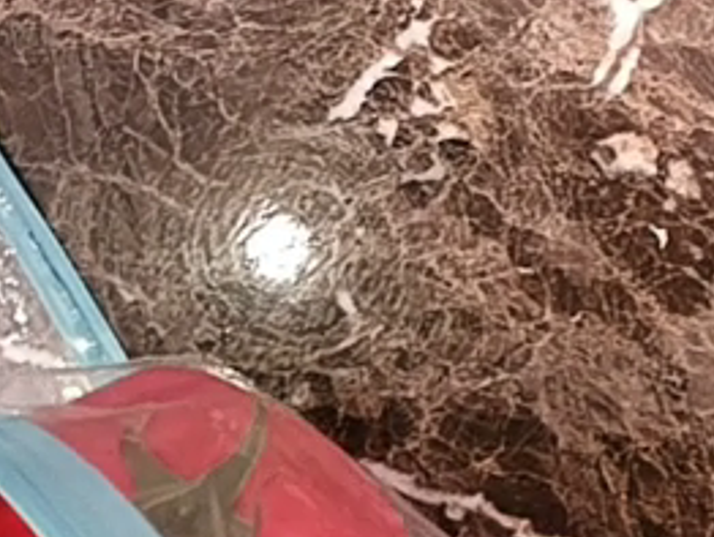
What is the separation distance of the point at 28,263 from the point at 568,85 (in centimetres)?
16.0

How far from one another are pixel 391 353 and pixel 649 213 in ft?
0.244

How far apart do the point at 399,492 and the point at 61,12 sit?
7.25 inches

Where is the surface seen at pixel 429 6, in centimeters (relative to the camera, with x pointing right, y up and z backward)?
(2.1, 7.3, -25.6)

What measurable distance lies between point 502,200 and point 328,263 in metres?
0.048

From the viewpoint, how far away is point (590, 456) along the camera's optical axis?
8.48 inches

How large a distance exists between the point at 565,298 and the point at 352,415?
0.060 metres

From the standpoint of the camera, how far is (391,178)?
9.64 inches

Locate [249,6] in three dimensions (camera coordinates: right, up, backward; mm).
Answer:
(-30, 78, -269)

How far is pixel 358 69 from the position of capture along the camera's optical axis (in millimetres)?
256

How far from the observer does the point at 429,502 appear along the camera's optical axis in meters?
0.221

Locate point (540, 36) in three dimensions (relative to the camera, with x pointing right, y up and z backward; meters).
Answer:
(0.050, 0.063, -0.246)

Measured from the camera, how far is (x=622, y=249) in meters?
0.227

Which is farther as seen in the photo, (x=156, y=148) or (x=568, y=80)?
(x=156, y=148)

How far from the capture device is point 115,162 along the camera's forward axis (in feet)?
0.870

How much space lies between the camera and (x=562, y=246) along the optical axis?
23.0 centimetres

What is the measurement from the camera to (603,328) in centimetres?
22.3

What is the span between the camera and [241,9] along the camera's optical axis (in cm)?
27.0

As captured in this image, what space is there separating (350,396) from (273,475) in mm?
86
